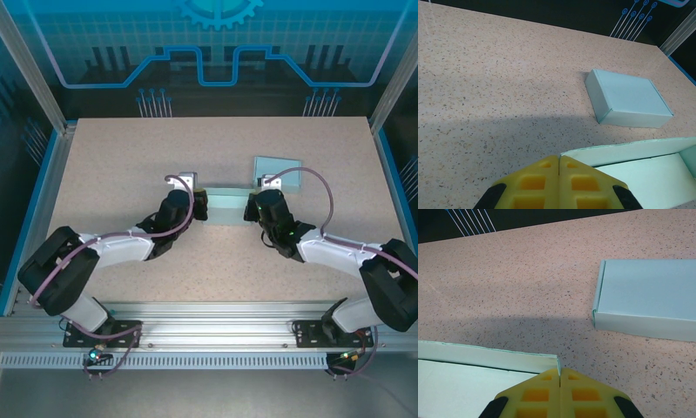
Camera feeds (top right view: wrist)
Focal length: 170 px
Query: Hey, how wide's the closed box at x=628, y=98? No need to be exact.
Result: around 16 centimeters
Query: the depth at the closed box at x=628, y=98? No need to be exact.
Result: around 31 centimeters
